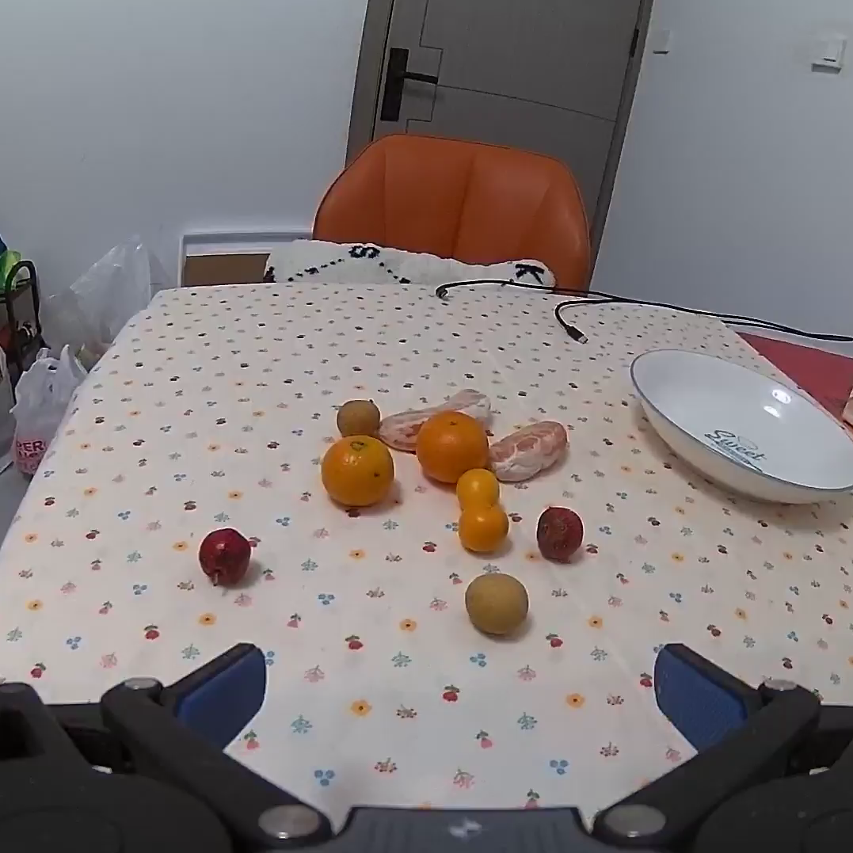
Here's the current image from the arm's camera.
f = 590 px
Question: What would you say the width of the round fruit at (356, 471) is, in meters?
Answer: 0.037 m

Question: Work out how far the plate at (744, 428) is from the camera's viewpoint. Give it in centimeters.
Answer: 45.6 cm

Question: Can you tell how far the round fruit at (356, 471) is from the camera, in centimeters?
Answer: 29.1 cm

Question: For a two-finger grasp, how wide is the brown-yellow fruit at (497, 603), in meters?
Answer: 0.027 m

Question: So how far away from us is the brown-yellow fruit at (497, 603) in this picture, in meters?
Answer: 0.245 m

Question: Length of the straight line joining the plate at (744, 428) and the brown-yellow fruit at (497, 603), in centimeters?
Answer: 32.4 cm

